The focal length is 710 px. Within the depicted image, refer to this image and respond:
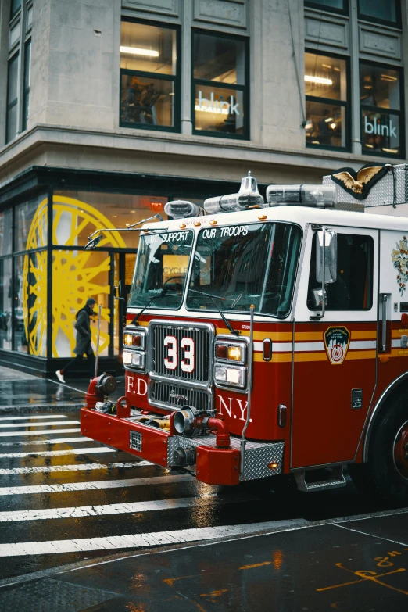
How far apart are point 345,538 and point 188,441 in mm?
1499

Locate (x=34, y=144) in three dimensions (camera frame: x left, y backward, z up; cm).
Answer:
(401, -1680, 382)

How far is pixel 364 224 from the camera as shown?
6.57 metres

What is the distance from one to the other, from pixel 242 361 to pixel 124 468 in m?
3.19

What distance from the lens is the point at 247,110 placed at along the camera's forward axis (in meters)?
19.1

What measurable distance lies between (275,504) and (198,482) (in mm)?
1179

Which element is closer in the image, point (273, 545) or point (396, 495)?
point (273, 545)

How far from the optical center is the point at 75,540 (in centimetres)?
595

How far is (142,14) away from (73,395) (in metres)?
9.74

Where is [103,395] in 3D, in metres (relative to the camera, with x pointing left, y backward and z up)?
(1.11, -7.89, -0.99)

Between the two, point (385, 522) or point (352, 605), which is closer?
point (352, 605)

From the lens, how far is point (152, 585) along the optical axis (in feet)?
15.7

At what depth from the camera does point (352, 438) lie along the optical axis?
6508 millimetres

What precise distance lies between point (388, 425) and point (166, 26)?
47.2 ft

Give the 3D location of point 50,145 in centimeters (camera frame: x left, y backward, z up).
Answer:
(361, -1673, 376)

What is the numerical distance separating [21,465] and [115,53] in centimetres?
1183

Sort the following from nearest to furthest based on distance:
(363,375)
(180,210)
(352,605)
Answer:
(352,605)
(363,375)
(180,210)

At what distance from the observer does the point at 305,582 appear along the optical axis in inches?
190

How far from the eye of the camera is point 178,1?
18.2 meters

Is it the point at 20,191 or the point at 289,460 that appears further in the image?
the point at 20,191

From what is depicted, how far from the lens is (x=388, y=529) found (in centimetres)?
595

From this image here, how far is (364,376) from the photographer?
6594 mm

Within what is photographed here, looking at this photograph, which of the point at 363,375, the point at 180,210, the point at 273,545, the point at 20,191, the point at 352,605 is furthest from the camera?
the point at 20,191
